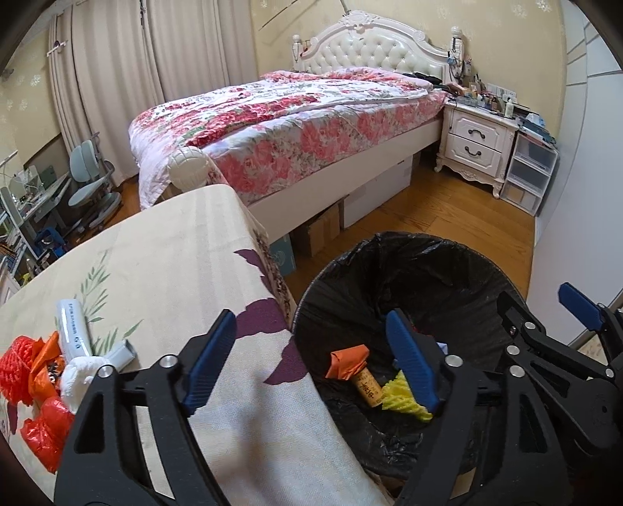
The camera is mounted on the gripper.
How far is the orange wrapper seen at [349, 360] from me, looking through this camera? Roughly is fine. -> 9 inches
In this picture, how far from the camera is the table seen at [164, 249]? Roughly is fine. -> 8 inches
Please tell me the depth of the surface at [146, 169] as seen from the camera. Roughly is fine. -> 19 inches
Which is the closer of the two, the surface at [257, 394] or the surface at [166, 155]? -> The surface at [257, 394]
